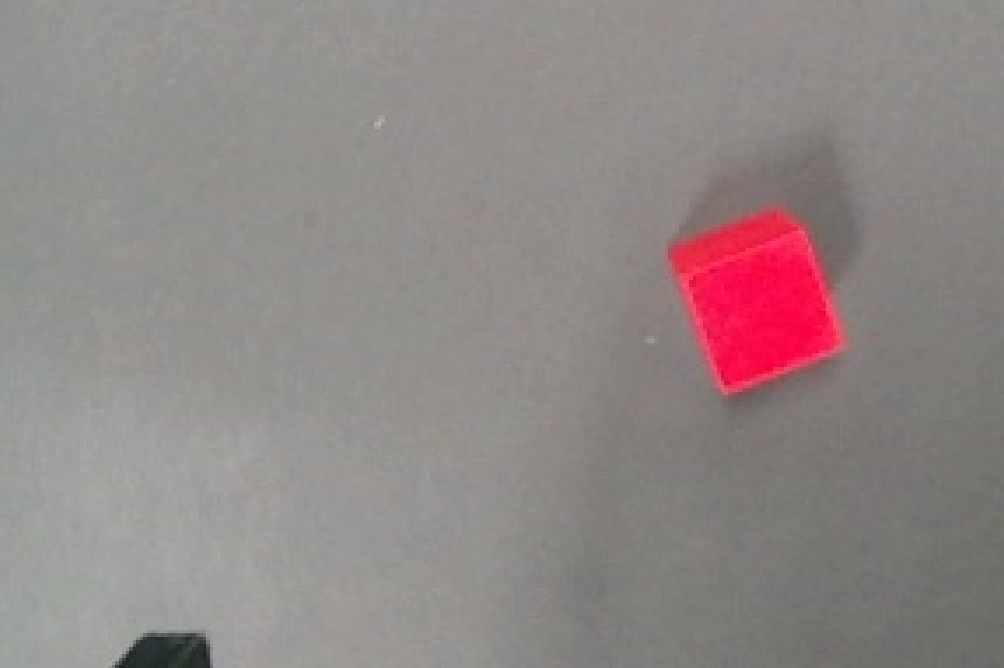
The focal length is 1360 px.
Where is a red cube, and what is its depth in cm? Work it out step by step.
Pixel: (753, 285)
Opposite edges: (731, 224), (785, 372)
Apparent size = √((785 - 731)² + (372 - 224)²) = 158 px
Real size ≈ 4.2 cm
Distance = focal length · real size / apparent size = 1360 · 4.2 / 158 = 36.2 cm
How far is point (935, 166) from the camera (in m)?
0.395
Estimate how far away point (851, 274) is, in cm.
39.7
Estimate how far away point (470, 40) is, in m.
0.374
